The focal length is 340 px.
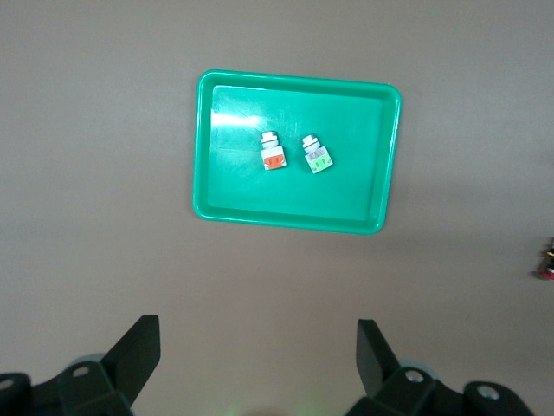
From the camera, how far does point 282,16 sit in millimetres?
548

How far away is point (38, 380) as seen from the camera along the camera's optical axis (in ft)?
2.272

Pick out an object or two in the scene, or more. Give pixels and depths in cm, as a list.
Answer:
- tray (234, 183): 60.4 cm

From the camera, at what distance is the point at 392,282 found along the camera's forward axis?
2.072ft

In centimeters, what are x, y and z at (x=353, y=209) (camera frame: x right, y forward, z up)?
(13.3, 60.6, 0.4)

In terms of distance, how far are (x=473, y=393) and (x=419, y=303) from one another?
1.952 ft

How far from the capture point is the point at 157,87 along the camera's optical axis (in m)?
0.574

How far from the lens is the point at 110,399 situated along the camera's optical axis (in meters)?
0.086

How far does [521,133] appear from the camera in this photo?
1.881 ft

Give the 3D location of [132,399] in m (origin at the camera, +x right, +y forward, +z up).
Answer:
(-0.056, 0.126, -0.071)

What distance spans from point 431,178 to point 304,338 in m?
0.384

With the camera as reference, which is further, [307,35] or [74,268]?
[74,268]

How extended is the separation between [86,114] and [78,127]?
0.028 meters

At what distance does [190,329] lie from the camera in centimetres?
66.1

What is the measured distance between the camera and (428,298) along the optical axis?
63.6 cm

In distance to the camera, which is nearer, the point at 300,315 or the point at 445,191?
the point at 445,191

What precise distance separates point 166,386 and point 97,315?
202 millimetres

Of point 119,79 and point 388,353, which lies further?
point 119,79
